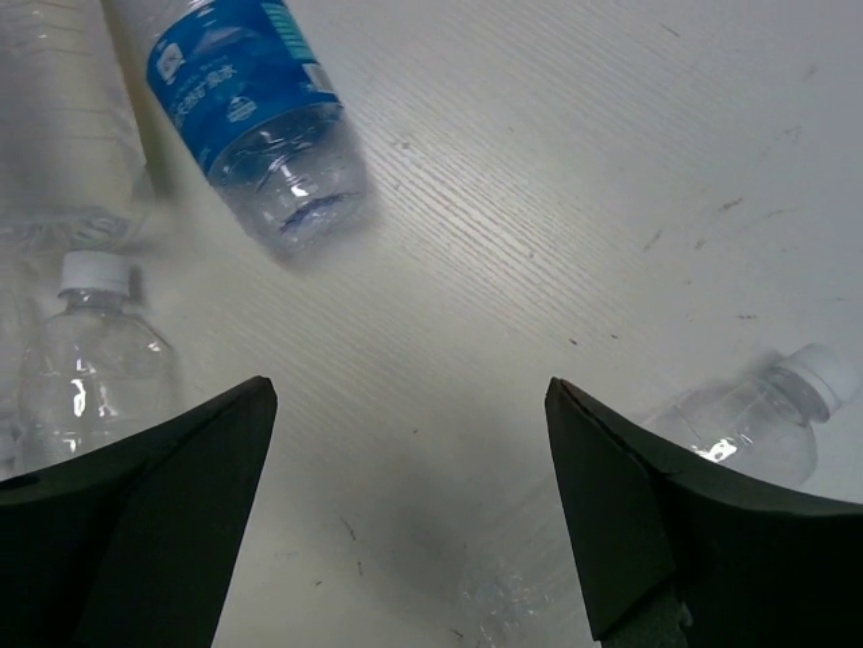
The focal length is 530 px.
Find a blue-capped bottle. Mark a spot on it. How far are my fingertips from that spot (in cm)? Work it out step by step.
Where the fingertips would meet: pixel (409, 391), depth ≈ 14.9 cm
Blue-capped bottle: pixel (237, 80), depth ≈ 23.9 cm
Ahead = object depth - fingertip depth = 23.9 - 14.9 = 9.0 cm
Right of the fingertips ≈ -8.2 cm
Down from the fingertips ≈ -13.2 cm
Total distance = sqrt(ahead^2 + right^2 + down^2) = sqrt(9.0^2 + (-8.2)^2 + (-13.2)^2) = 18.0 cm
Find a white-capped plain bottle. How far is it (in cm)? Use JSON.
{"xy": [97, 370], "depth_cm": 29.5}
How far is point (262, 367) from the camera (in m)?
0.295
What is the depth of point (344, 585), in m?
0.296
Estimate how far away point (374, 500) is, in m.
0.293
